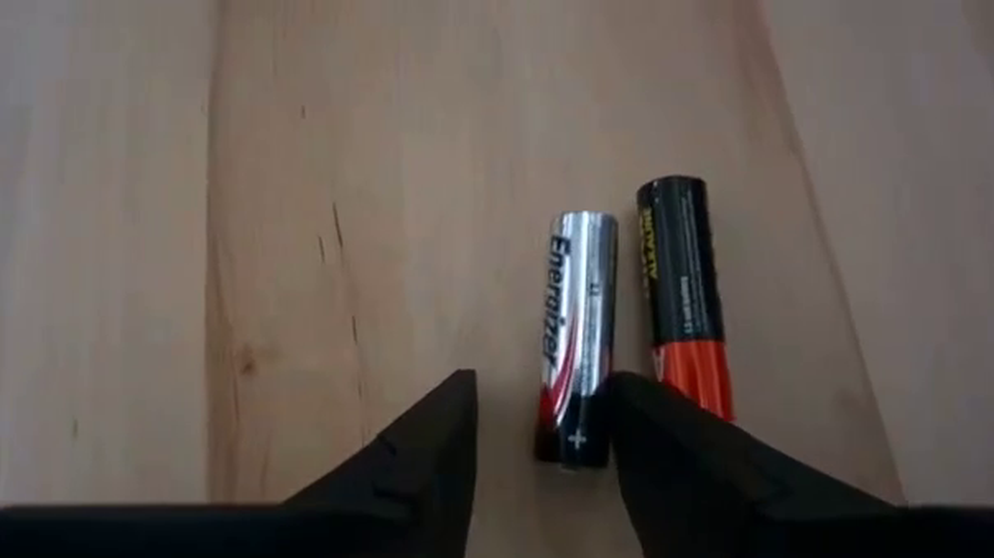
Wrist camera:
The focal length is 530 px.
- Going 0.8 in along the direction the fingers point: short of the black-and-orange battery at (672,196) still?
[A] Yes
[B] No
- B
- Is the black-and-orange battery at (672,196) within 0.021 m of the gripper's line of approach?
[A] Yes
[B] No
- B
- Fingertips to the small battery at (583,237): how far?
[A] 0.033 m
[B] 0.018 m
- A
